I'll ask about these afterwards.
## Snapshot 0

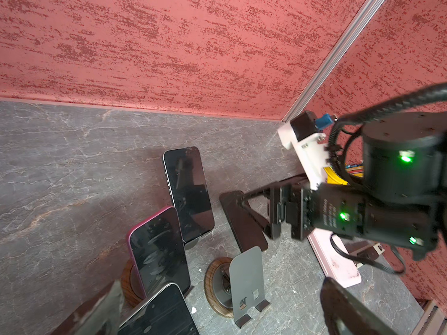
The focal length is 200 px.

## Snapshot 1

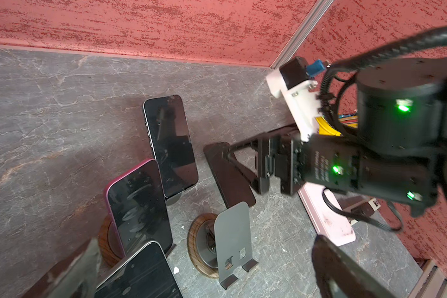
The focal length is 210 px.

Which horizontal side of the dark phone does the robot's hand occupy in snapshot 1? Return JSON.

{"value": "right"}

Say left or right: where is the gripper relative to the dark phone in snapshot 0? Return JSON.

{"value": "right"}

